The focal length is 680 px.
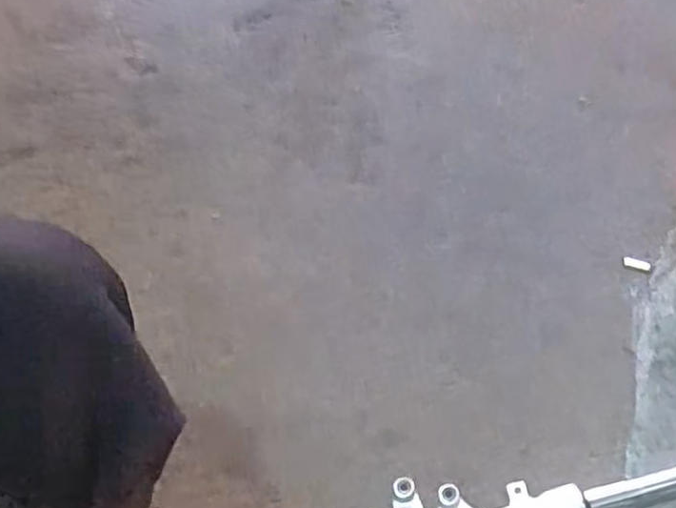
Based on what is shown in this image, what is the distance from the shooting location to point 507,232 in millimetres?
901

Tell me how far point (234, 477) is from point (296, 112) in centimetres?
51.6

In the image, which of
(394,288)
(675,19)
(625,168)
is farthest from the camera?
(675,19)

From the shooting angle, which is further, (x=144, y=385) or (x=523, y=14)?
(x=523, y=14)

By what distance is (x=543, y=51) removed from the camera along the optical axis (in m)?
1.099

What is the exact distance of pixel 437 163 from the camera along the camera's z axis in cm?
96.1

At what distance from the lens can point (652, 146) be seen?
3.206ft

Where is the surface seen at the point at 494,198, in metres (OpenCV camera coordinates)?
(0.222, -0.079, 0.927)

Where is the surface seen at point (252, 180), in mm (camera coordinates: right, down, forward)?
(-110, -102, 940)

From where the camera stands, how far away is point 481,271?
865mm

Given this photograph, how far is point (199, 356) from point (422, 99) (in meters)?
0.510

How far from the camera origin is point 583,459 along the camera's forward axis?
722 mm

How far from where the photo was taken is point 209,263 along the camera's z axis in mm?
895

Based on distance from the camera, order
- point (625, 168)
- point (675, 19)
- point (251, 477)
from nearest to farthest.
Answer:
point (251, 477)
point (625, 168)
point (675, 19)

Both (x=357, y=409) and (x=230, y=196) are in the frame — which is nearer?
(x=357, y=409)

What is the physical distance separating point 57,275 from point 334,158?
1.986 feet

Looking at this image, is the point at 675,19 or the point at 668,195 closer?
the point at 668,195

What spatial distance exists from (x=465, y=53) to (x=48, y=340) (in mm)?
886

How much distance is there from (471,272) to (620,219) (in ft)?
0.784

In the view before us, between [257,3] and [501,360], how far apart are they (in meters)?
0.751

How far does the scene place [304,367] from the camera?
810 mm

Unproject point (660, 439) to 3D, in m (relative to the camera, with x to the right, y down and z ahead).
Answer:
(0.365, 0.210, 0.737)

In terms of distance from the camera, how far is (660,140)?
3.223 ft
